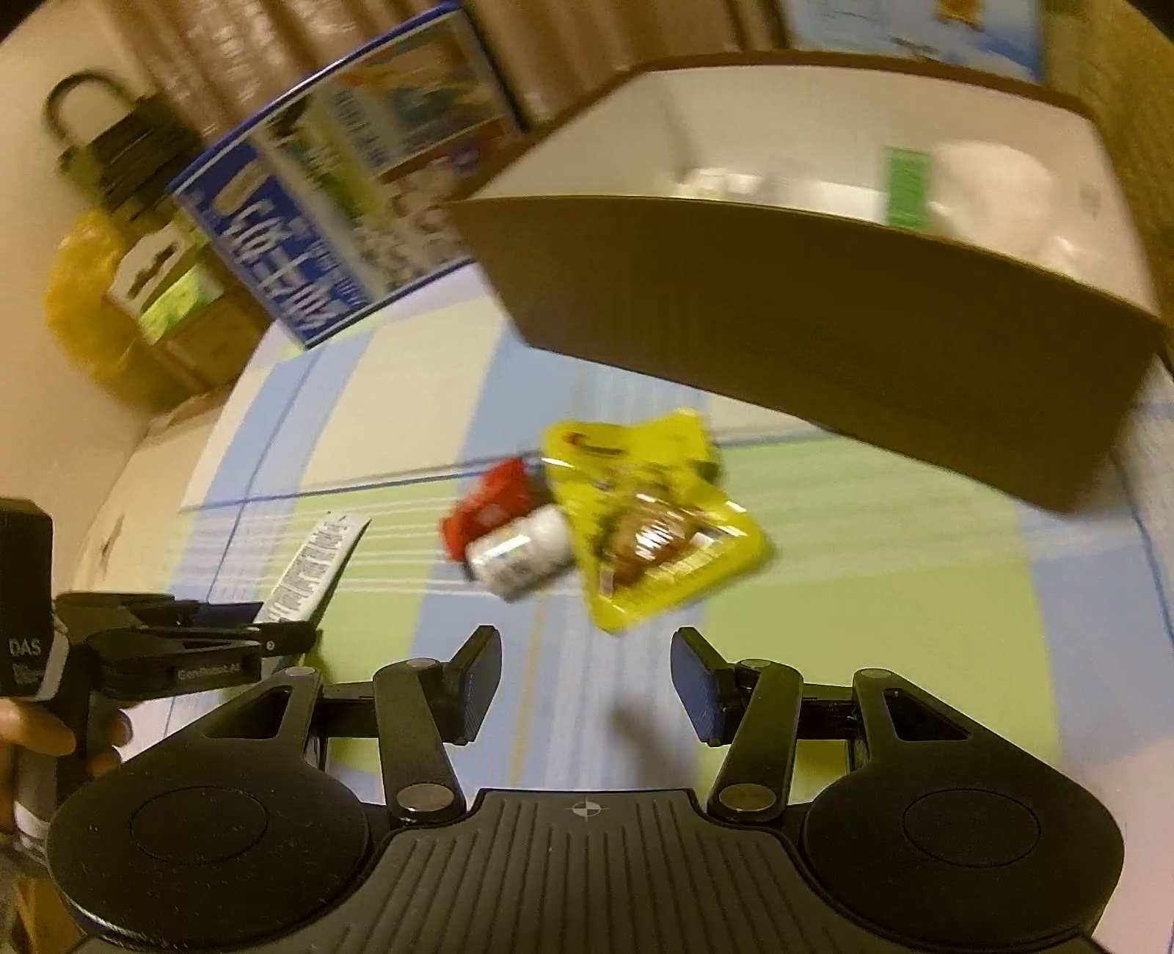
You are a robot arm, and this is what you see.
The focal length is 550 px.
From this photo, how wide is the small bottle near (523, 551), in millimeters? 30 mm
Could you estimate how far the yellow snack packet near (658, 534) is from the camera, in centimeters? 23 cm
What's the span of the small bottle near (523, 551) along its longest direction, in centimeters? 5 cm
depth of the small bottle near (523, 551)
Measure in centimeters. 25 cm
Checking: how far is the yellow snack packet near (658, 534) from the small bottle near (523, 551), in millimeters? 61 mm
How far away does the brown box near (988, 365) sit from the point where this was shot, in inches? 6 in
